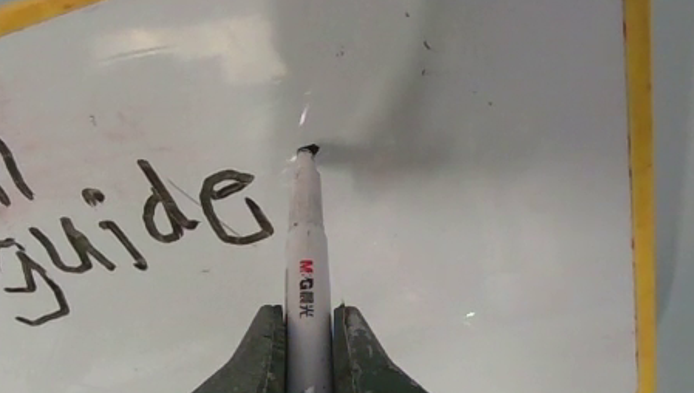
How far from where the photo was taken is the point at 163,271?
0.204 m

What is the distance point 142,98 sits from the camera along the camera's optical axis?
0.548 ft

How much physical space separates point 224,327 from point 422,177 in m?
0.087

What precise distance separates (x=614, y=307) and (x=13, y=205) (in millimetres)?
185

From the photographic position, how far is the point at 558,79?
162mm

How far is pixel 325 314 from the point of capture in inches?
4.98

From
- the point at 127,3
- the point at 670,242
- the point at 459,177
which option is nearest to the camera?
the point at 127,3

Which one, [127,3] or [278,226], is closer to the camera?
[127,3]

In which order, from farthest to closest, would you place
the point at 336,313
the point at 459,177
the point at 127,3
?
the point at 459,177 → the point at 127,3 → the point at 336,313

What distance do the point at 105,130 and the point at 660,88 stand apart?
0.228 metres

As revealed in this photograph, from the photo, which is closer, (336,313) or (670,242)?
(336,313)

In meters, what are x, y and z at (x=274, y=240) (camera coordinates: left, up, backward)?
(0.022, -0.013, -0.195)

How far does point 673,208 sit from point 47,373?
0.255m

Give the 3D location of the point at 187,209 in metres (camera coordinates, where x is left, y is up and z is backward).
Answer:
(0.046, -0.004, -0.188)

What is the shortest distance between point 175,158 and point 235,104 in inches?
0.97

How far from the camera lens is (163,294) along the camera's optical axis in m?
0.210

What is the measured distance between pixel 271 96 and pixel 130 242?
2.65 inches

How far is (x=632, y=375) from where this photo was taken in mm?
232

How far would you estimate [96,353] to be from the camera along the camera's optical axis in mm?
229

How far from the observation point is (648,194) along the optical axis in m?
0.184

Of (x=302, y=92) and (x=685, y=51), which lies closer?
(x=302, y=92)

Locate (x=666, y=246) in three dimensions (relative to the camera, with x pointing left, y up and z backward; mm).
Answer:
(-130, -21, -275)

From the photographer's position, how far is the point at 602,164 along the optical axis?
17.7cm
